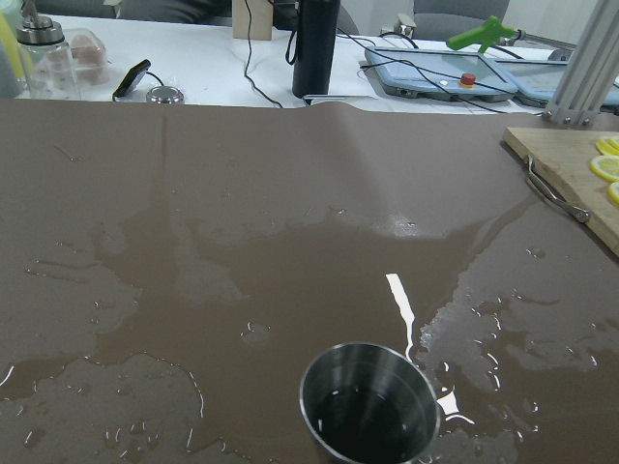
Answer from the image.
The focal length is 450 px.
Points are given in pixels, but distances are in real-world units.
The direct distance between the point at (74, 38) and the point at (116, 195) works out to 56.3 centimeters.
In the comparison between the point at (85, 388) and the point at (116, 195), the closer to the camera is the point at (85, 388).
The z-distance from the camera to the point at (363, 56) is 109.1 centimeters.
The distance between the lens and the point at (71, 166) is 43.3 centimeters.
